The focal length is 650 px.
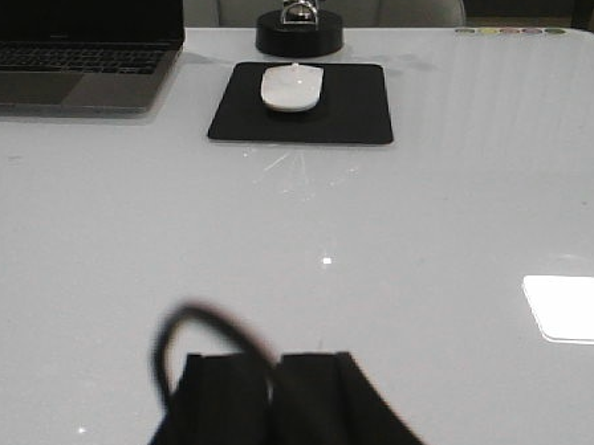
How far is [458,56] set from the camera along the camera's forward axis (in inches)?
30.39

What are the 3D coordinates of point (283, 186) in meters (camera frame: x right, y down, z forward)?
(-0.011, -0.028, 0.505)

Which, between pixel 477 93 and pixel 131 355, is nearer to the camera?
pixel 131 355

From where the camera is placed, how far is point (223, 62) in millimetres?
749

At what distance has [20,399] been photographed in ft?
1.038

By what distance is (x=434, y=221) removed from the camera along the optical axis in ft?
1.523

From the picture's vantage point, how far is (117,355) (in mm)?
343

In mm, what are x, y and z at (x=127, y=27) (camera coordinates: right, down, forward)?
(-203, -235, 779)

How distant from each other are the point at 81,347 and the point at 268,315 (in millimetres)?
104

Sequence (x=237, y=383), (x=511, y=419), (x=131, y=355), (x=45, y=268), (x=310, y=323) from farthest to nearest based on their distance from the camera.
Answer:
(x=45, y=268)
(x=310, y=323)
(x=131, y=355)
(x=511, y=419)
(x=237, y=383)

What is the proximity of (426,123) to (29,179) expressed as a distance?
35.0 centimetres

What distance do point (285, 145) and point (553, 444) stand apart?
336 mm

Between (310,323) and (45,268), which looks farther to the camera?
(45,268)

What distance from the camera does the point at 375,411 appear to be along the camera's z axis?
92 millimetres

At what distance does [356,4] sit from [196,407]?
96.8 centimetres

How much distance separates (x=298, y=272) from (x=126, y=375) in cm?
12.8

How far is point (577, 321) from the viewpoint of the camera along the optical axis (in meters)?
0.378

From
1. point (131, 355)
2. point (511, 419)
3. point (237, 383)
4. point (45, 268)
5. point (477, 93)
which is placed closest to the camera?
point (237, 383)

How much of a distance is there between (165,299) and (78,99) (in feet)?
1.050

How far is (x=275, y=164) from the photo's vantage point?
535 mm

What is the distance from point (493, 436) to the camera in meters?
0.306

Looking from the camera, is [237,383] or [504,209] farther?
[504,209]

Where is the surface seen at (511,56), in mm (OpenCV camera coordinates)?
(245, -191, 774)
